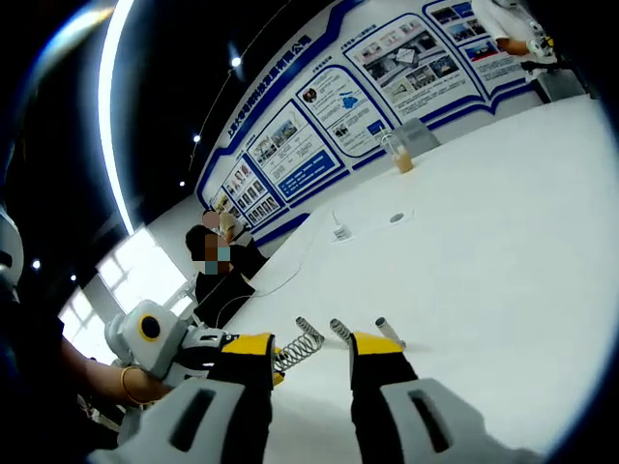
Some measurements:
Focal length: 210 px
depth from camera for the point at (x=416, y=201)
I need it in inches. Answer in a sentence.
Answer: The point at (x=416, y=201) sits 19.0 in from the camera.
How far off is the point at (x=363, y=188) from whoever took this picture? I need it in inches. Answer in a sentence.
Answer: Measured from the camera, the point at (x=363, y=188) is 39.4 in away.
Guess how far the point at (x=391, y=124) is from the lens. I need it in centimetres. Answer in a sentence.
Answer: The estimated depth of the point at (x=391, y=124) from the camera is 172.7 cm.
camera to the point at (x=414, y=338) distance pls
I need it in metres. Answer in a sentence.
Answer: The point at (x=414, y=338) lies at roughly 0.196 m from the camera.
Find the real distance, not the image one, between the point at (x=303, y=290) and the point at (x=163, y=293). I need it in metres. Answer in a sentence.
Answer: The real-world distance between the point at (x=303, y=290) and the point at (x=163, y=293) is approximately 4.629 m.
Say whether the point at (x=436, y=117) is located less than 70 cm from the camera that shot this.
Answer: No
